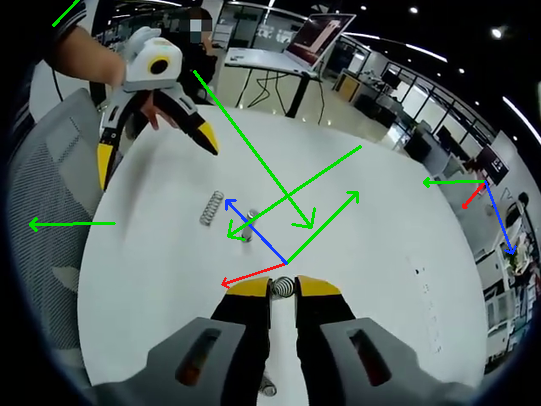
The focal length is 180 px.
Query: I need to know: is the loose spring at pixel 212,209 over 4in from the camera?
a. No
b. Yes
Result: b. Yes
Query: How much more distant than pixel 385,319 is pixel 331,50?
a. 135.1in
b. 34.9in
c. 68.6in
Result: a. 135.1in
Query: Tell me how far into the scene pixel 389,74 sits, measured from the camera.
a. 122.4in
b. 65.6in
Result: a. 122.4in
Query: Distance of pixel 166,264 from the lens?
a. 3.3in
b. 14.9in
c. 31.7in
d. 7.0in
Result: d. 7.0in
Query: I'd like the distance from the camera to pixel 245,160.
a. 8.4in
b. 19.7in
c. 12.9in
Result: c. 12.9in
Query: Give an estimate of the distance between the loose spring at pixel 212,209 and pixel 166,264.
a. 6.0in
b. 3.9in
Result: b. 3.9in
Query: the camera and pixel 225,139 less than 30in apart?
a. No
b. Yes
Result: b. Yes
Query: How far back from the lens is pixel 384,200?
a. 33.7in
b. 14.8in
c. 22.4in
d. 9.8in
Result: b. 14.8in
